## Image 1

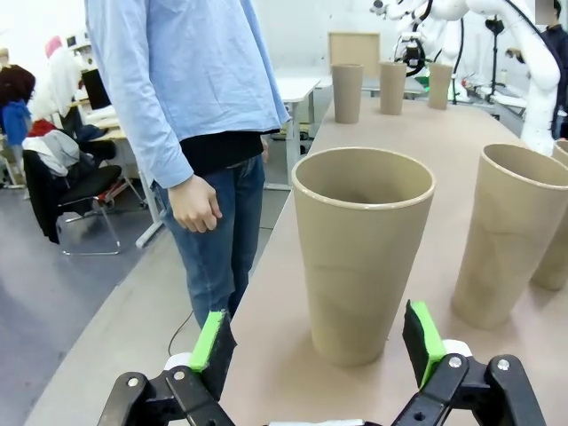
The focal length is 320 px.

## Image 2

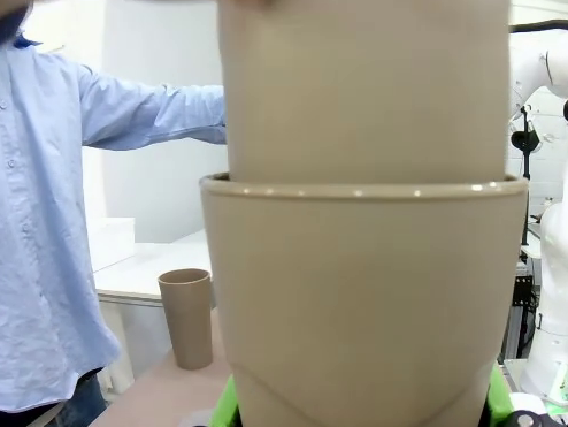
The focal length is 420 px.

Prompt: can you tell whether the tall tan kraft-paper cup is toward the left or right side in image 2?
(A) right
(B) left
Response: B

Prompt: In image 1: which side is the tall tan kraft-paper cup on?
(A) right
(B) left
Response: A

